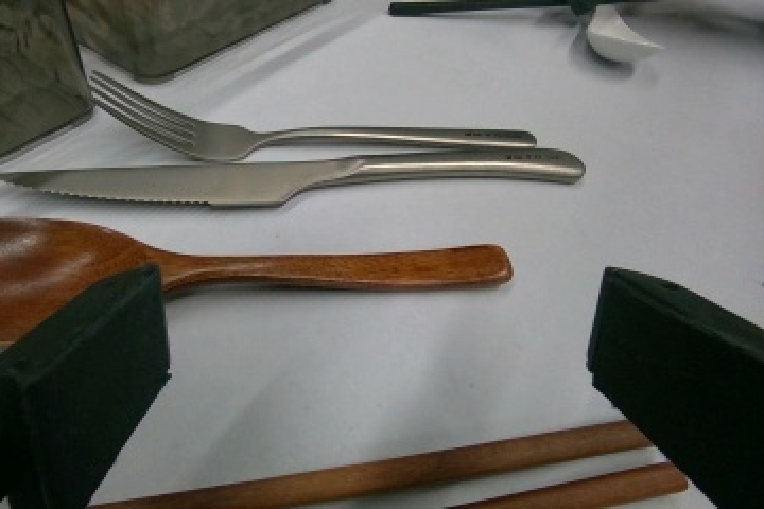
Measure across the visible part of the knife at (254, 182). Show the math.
Real size ~ 21.2 cm
Endpoints: (48, 192), (582, 168)
Apparent size = sqrt((582 - 48)**2 + (192 - 168)**2) = 535 px
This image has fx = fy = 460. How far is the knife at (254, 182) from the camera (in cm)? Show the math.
Distance from the camera = focal length * real size / apparent size = 460 * 21.2 / 535 = 18.2 cm
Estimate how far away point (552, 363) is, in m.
0.144
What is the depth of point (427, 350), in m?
0.141
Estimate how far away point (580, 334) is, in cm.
15.2
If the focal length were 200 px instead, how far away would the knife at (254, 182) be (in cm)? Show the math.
Distance from the camera = focal length * real size / apparent size = 200 * 21.2 / 535 = 7.9 cm
